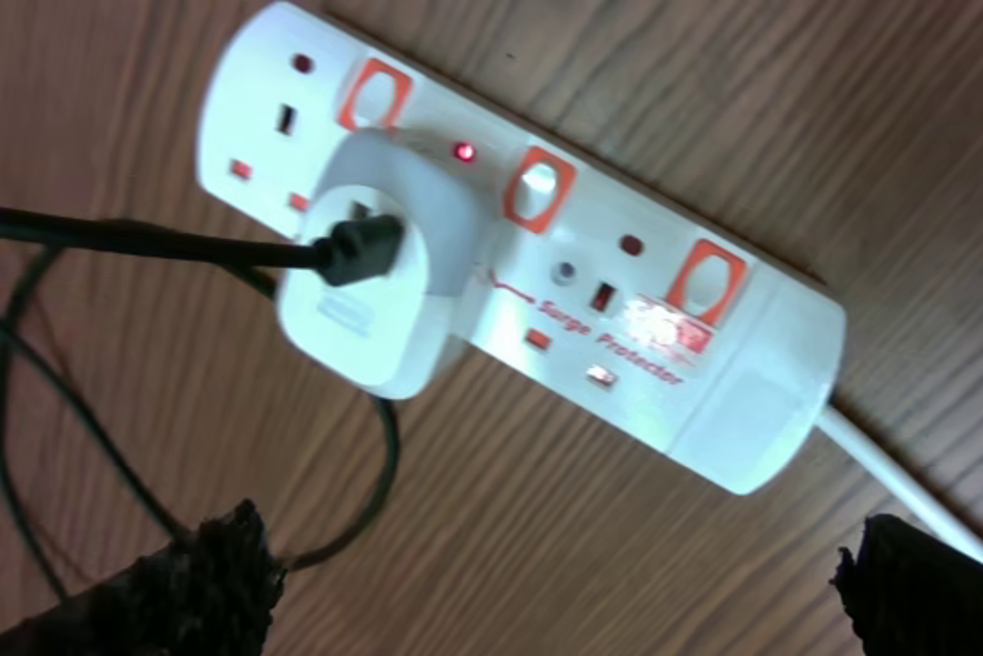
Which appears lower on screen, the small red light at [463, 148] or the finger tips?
the finger tips
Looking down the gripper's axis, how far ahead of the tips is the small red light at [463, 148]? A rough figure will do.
10 centimeters
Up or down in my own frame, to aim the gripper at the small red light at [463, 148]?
up
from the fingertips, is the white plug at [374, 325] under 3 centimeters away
no
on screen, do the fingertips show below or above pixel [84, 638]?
above
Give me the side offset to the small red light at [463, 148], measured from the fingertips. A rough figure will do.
3 centimeters to the left
